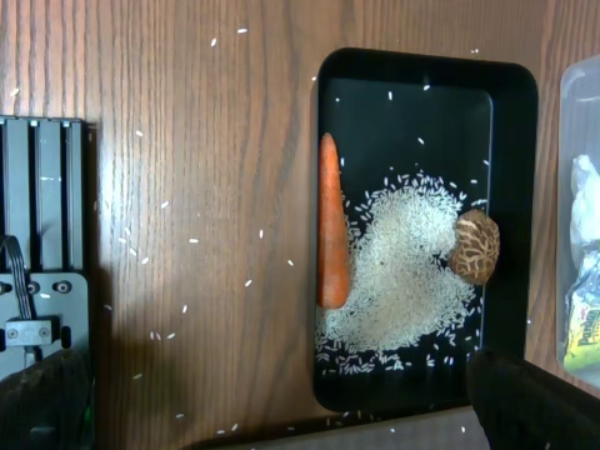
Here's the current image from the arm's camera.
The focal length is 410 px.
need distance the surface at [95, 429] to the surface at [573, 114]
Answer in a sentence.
I'd say 19.1 inches.
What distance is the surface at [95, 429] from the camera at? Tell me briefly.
Approximately 11.8 inches.
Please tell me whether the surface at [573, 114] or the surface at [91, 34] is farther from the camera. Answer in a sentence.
That's the surface at [573, 114].
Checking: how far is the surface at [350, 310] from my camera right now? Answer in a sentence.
It's about 13.5 inches away.
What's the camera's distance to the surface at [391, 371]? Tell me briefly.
Looks like 14.2 inches.
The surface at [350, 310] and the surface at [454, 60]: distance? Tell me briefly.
Estimated: 8.4 inches.
